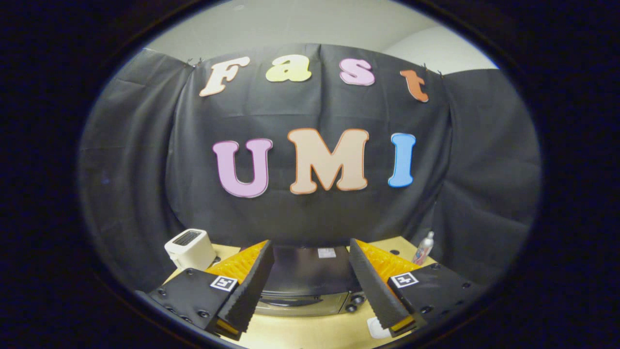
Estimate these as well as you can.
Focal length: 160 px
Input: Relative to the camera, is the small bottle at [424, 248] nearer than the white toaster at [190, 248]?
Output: No
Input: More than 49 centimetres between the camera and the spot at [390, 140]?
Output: Yes
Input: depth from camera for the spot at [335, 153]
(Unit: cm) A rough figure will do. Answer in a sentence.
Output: The picture puts the spot at [335, 153] at a depth of 67 centimetres.
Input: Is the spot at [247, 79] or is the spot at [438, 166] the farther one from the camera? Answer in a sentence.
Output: Comparing the spot at [247, 79] with the spot at [438, 166], the object at greater depth is the spot at [438, 166].
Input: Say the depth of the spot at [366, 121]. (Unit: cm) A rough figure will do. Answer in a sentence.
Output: From the viewpoint of this photo, the spot at [366, 121] is 66 centimetres away.
